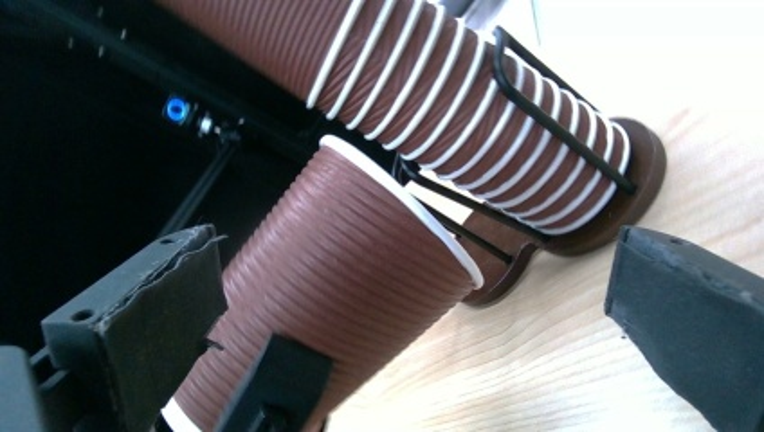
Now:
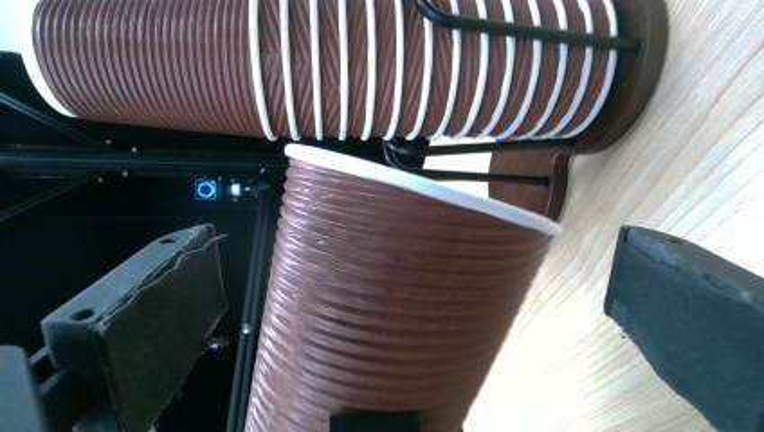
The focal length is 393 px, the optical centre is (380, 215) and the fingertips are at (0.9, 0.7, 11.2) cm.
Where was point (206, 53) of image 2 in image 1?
[304, 4]
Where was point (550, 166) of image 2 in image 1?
[518, 249]
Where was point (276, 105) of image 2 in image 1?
[335, 81]
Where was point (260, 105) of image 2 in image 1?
[322, 73]
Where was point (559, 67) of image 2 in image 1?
[571, 175]
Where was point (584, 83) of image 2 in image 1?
[582, 198]
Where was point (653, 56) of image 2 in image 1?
[640, 204]
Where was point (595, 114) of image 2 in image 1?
[577, 226]
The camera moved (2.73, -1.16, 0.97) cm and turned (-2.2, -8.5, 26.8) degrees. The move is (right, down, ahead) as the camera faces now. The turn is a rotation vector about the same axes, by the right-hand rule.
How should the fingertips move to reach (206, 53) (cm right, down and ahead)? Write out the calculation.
Same point in image 1: (304, 4)
Lens distortion: small
Corrected for the turn = (304, 4) rotated by (2.2, 8.5, -26.8) degrees = (272, 36)
Parallax in x = 272 - 206 = 66 px
Pixels from centre = 272 - 380 = -108 px
Depth = (focal length * move right - pixels from centre * move ahead) / parallax = (393 * 2.73 - (-108) * 0.97) / 66 = (1072.89 - (-104.76)) / 66 = 1177.65 / 66 = 17.8 cm
Right of the camera = (x - centre x) * depth / focal length = (206 - 380) * 17.8 / 393 = -7.9 cm
Down from the camera = (y - centre y) * depth / focal length = (53 - 215) * 17.8 / 393 = -7.3 cm
Offset = (right, down, depth) - fingertips = (-7.9, -7.3, 17.8) - (0.9, 0.7, 11.2) = (-8.8, -8.0, 6.6) cm
If I closed now, would that point be between the fingertips? no
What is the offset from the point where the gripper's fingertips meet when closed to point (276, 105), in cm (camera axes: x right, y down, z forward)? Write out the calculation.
Same point in image 1: (335, 81)
Lens distortion: small
Corrected for the turn = (335, 81) rotated by (2.2, 8.5, -26.8) degrees = (333, 88)
Parallax in x = 333 - 276 = 57 px
Pixels from centre = 333 - 380 = -47 px
Depth = (focal length * move right - pixels from centre * move ahead) / parallax = (393 * 2.73 - (-47) * 0.97) / 57 = (1072.89 - (-45.59)) / 57 = 1118.48 / 57 = 19.6 cm
Right of the camera = (x - centre x) * depth / focal length = (276 - 380) * 19.6 / 393 = -5.2 cm
Down from the camera = (y - centre y) * depth / focal length = (105 - 215) * 19.6 / 393 = -5.5 cm
Offset = (right, down, depth) - fingertips = (-5.2, -5.5, 19.6) - (0.9, 0.7, 11.2) = (-6.1, -6.2, 8.4) cm
If I closed now, would that point be between the fingertips? no
